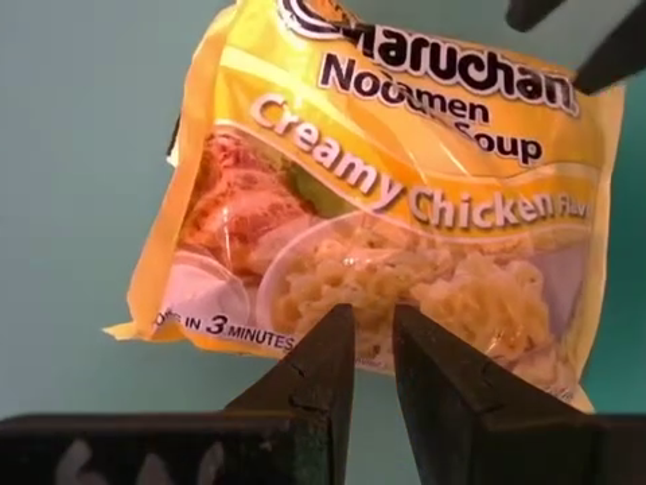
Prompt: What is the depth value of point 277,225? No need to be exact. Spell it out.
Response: Ten centimetres.

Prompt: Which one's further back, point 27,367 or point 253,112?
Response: Point 27,367.

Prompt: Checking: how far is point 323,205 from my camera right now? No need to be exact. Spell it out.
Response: Ten centimetres.

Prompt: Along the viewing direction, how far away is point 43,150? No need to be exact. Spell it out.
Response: Thirteen centimetres.

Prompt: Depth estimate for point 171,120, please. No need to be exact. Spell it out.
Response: Fourteen centimetres.

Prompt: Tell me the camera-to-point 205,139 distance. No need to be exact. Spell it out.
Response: Ten centimetres.

